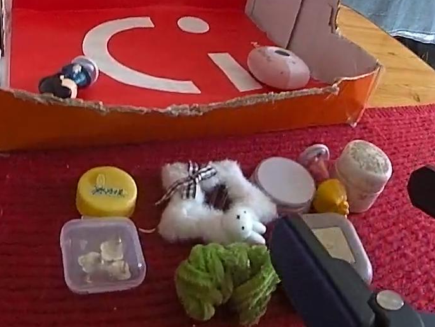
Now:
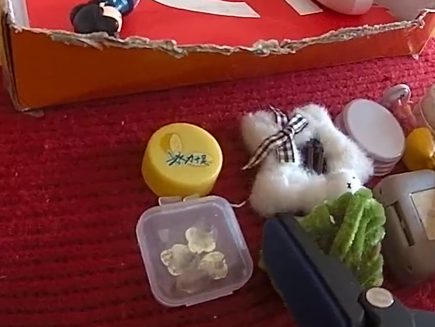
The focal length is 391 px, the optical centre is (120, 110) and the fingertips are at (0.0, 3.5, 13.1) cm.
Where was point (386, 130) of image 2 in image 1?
[294, 181]
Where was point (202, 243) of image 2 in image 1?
[113, 254]
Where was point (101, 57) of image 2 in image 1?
[48, 111]
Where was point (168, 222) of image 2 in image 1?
[85, 234]
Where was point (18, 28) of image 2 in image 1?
out of view
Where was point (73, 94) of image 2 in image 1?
[31, 141]
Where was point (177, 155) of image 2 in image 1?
[100, 187]
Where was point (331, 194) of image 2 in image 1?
[225, 225]
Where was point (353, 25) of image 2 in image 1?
[267, 94]
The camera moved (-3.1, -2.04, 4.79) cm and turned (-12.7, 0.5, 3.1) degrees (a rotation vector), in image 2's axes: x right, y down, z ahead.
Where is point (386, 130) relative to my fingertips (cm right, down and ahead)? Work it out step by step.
Same point in image 1: (294, 181)
Lens distortion: too large to triangulate
Estimated depth ≈ 15.8 cm
Right of the camera ≈ 12.9 cm
Down from the camera ≈ 1.0 cm
Offset = (right, down, depth) - fingertips = (12.9, 1.0, 15.8) - (0.0, 3.5, 13.1) = (12.9, -2.5, 2.7) cm
Is that point where the fingertips would close? no
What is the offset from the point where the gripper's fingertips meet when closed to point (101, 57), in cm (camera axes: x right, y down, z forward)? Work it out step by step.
Same point in image 1: (48, 111)
Lens distortion: small
Without the rotation = (48, 111) rotated by (12.7, -0.5, -3.1) degrees = (41, 27)
Disparity in x = 41 - 101 = -60 px
Pixels from centre = 41 - 120 = -79 px
Depth = (focal length * move right - pixels from centre * move ahead) / disparity = (391 * (-3.1) - (-79) * 4.79) / (-60) = (-1212.1 - (-378.41)) / (-60) = -833.69 / (-60) = 13.9 cm
Right of the camera = (x - centre x) * depth / focal length = (101 - 120) * 13.9 / 391 = -0.7 cm
Down from the camera = (y - centre y) * depth / focal length = (57 - 110) * 13.9 / 391 = -1.9 cm
Offset = (right, down, depth) - fingertips = (-0.7, -1.9, 13.9) - (0.0, 3.5, 13.1) = (-0.7, -5.4, 0.8) cm
Is that point where the fingertips would close? no
